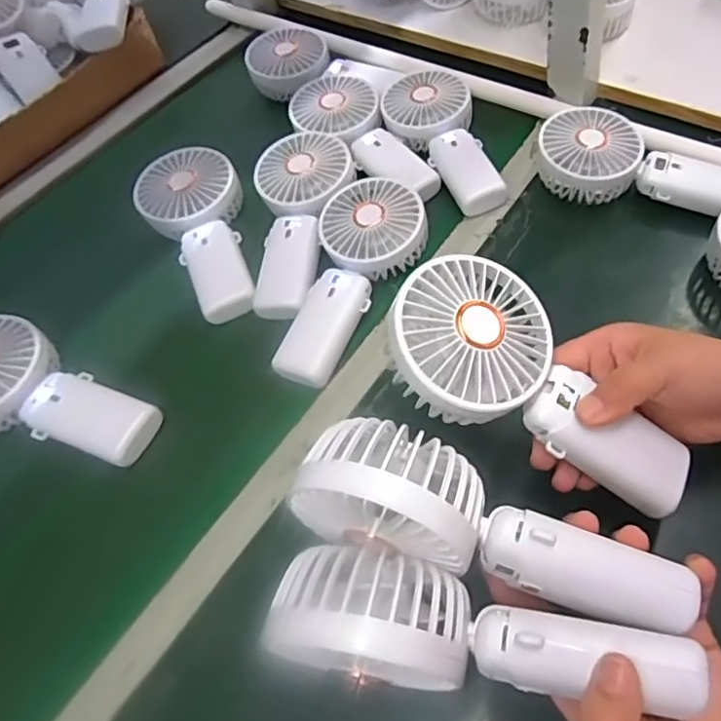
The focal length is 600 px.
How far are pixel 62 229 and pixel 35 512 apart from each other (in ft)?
0.883

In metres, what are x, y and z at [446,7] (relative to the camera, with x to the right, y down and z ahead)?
(0.096, -0.388, 0.608)

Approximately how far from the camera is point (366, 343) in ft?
1.552

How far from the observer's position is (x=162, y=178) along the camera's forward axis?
564 millimetres

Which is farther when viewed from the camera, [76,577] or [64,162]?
[64,162]

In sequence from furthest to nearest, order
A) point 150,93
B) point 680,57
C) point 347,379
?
1. point 150,93
2. point 680,57
3. point 347,379

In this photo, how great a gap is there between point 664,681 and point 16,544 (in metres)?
0.456

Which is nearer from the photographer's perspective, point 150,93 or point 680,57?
point 680,57

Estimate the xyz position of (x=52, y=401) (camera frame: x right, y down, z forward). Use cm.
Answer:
(-21.3, 2.3, 49.0)

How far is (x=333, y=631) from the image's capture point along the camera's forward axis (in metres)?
0.256

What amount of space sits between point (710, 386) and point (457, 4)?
51.2cm

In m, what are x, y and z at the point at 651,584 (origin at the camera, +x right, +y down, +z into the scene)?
(0.128, 0.095, 0.255)

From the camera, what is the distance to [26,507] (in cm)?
52.8

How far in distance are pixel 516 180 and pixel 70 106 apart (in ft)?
1.557

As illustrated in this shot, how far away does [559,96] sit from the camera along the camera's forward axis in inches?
20.61

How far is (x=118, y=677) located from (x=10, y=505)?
0.188m

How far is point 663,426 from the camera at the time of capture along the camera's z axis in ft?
1.067

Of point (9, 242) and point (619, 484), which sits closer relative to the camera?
point (619, 484)

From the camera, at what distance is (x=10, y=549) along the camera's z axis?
51.3 cm

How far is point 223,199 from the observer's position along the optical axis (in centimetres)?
55.6

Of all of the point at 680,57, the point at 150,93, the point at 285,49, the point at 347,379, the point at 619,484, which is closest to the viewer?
the point at 619,484

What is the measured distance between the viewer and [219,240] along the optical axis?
1.773 ft

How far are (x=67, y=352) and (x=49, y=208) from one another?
0.565 feet
